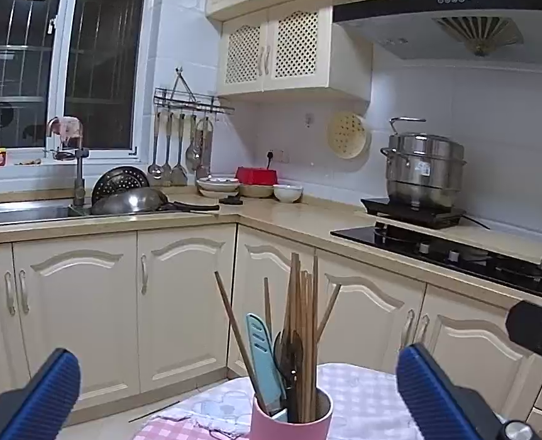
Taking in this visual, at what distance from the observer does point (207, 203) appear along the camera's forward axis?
5.555 feet

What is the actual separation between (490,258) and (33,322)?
1.46 m

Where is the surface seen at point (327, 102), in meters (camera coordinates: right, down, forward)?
(0.290, -0.586, 1.868)

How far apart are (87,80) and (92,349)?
122.3cm

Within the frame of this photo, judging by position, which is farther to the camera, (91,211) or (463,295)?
(91,211)

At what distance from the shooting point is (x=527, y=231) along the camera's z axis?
1234 mm

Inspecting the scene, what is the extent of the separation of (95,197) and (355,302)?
1.06m

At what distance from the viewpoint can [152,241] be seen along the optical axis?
1.29m

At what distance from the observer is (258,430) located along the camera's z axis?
33.4 centimetres

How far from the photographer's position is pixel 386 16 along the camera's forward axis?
108.4 cm

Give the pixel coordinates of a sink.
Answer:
(26, 212)

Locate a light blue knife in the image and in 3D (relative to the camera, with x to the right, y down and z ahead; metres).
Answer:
[265,364], at (-0.004, 0.146, 0.373)

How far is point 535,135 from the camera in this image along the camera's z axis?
1.18 meters

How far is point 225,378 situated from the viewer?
5.513ft

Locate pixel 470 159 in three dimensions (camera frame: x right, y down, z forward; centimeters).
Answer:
(79.7, -24.6, 139.2)

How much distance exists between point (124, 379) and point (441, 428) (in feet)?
4.79

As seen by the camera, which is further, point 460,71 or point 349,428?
point 460,71

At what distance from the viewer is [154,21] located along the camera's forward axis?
5.596 ft

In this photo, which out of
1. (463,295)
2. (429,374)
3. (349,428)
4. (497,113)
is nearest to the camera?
(429,374)
